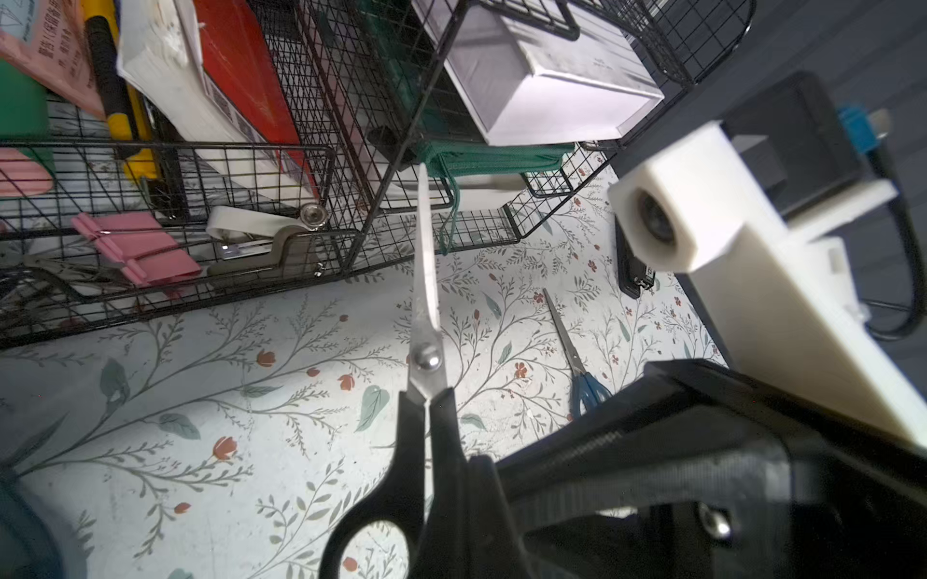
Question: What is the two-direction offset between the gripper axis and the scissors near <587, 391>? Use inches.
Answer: 5.2 inches right and 6.2 inches down.

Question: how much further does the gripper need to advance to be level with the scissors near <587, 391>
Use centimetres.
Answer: ~19.8 centimetres.

